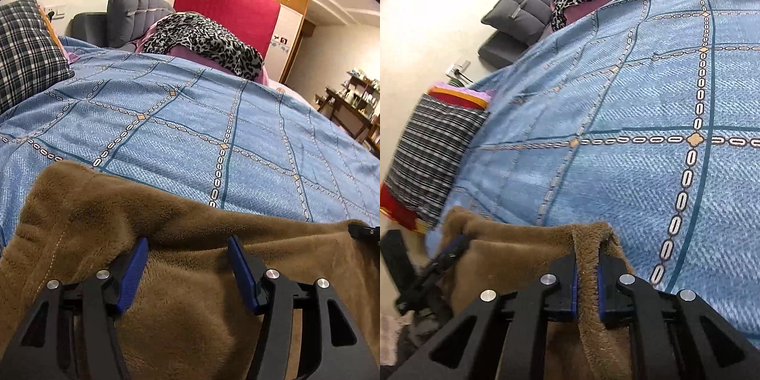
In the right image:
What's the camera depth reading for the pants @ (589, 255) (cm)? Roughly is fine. The depth is 10 centimetres.
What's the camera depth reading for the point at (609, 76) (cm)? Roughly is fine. The depth is 23 centimetres.
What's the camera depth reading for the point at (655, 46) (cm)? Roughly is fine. The depth is 19 centimetres.
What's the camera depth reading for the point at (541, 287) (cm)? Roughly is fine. The depth is 7 centimetres.
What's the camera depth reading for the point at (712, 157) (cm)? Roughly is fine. The depth is 10 centimetres.
